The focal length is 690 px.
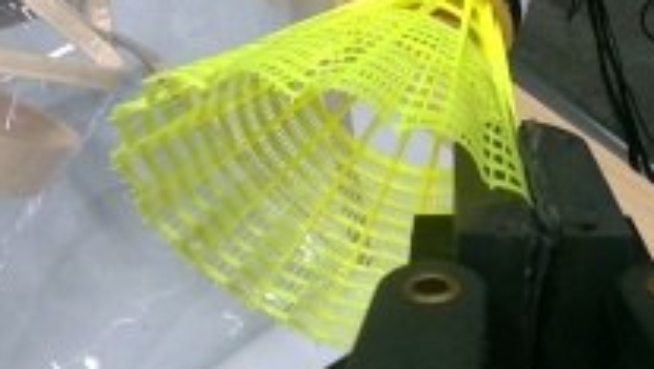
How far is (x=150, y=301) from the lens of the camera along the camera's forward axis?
14.06 inches

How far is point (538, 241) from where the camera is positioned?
0.255ft

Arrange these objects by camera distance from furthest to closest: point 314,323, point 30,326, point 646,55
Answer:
point 646,55
point 30,326
point 314,323

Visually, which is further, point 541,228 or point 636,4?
point 636,4

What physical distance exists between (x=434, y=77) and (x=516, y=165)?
0.022 m

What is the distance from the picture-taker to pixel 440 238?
0.292 feet

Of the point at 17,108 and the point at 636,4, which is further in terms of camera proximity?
the point at 636,4

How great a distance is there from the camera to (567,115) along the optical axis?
134.5 cm

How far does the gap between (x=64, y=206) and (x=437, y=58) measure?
1.073ft

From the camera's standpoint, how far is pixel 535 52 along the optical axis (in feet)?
4.834

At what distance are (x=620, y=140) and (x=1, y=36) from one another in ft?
3.972

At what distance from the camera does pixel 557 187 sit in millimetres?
85

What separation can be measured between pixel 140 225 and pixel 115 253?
0.020 meters

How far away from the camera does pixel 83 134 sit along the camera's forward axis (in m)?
0.339

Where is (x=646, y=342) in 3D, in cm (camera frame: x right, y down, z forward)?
(3.0, 1.5, 6.1)

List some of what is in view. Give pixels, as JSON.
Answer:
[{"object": "shuttlecock", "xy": [342, 152]}]

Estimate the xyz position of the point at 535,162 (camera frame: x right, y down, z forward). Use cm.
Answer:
(2.9, -0.3, 9.3)

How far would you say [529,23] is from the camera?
5.043 ft
